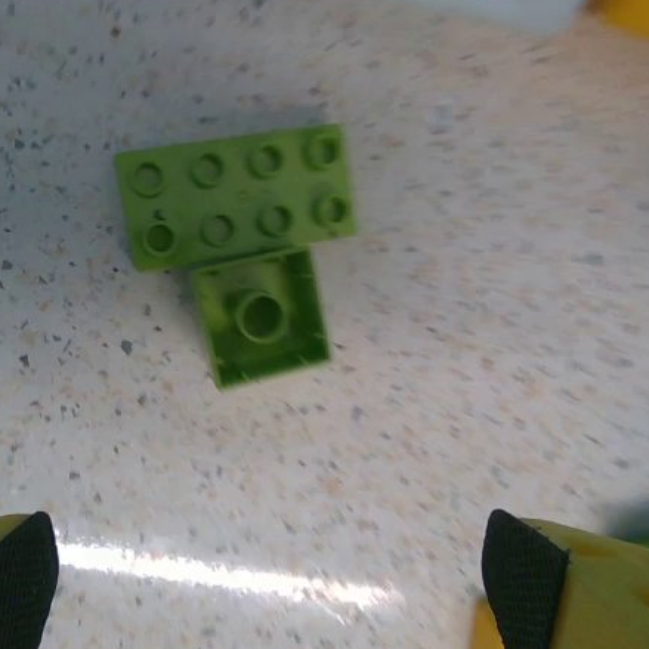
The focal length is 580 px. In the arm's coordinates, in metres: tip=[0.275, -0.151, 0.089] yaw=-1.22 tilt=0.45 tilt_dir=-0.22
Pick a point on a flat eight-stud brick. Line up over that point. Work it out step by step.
Flat eight-stud brick: pixel (234, 203)
Where the gripper would land: (205, 424)
Offset right in the image ≈ 0.007 m
Offset up in the image ≈ 0.063 m
Image right, in the arm's axes = (cos(yaw), sin(yaw)) = (cos(-1.22), sin(-1.22)) = (0.344, -0.939)
Image up, in the arm's axes = (-sin(yaw), cos(yaw)) = (0.939, 0.344)
Move = offset right · image right + offset up · image up = 0.007 · (0.344, -0.939) + 0.063 · (0.939, 0.344) = (0.062, 0.015) m
Goal = tip + move = (0.275, -0.151) + (0.062, 0.015) = (0.337, -0.136) m
Distance to move = √(0.062² + 0.015²) = 0.064 m
Lined up before moving (within 0.02 m)? 0.064 ≥ 0.02, so no
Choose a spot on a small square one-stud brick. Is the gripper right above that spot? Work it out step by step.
Small square one-stud brick: pixel (260, 318)
Where the gripper would land: (205, 424)
Offset right in the image ≈ 0.012 m
Offset up in the image ≈ 0.033 m
Image right, in the arm's axes = (cos(yaw), sin(yaw)) = (cos(-1.22), sin(-1.22)) = (0.344, -0.939)
Image up, in the arm's axes = (-sin(yaw), cos(yaw)) = (0.939, 0.344)
Move = offset right · image right + offset up · image up = 0.012 · (0.344, -0.939) + 0.033 · (0.939, 0.344) = (0.035, 0.000) m
Goal = tip + move = (0.275, -0.151) + (0.035, 0.000) = (0.310, -0.151) m
Distance to move = √(0.035² + 0.000²) = 0.035 m
Lined up (within 0.02 m)? 0.035 ≥ 0.02, so no
